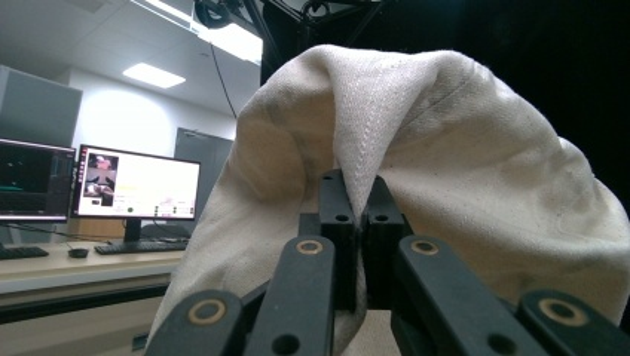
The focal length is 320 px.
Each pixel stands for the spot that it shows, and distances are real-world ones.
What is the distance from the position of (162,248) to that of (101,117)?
138.65 inches

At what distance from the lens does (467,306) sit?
5.4 centimetres

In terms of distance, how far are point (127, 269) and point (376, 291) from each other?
1.548 meters

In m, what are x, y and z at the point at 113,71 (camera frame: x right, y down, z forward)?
(-2.781, -1.471, 4.441)

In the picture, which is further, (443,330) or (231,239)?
(231,239)

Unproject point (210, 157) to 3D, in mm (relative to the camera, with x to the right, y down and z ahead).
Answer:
(-1773, -334, 5521)

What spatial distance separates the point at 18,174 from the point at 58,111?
539mm

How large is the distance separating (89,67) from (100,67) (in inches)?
4.76

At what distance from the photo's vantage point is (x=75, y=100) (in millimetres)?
1894

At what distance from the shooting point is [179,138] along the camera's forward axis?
5.128 m

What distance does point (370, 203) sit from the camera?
0.294 feet

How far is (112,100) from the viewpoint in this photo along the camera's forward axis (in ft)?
14.611

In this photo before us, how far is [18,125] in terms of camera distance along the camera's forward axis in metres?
1.634

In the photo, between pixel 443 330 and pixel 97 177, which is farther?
pixel 97 177

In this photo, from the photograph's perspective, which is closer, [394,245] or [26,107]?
[394,245]

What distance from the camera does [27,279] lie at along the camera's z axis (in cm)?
110.9

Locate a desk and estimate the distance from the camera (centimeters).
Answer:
(73, 270), 122.9 centimeters

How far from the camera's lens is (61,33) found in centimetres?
357.0
